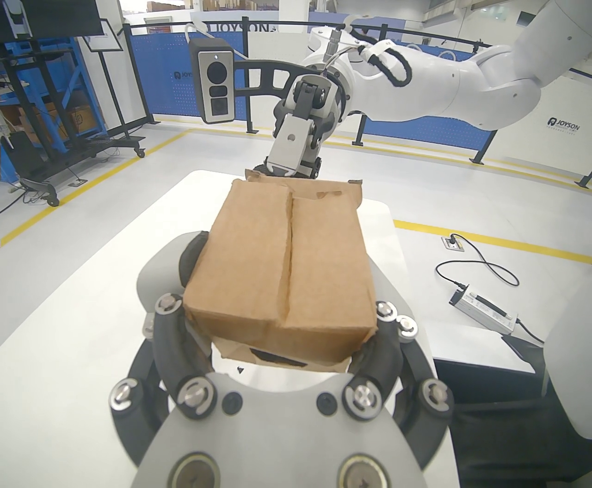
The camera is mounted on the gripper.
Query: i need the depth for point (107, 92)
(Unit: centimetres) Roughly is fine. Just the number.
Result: 243
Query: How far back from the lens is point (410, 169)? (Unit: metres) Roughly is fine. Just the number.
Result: 2.33
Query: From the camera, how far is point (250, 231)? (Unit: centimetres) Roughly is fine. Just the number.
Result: 10
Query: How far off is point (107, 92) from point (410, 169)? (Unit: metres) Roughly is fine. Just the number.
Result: 3.58
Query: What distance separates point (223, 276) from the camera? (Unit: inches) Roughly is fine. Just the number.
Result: 3
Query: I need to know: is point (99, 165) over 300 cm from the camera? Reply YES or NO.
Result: NO
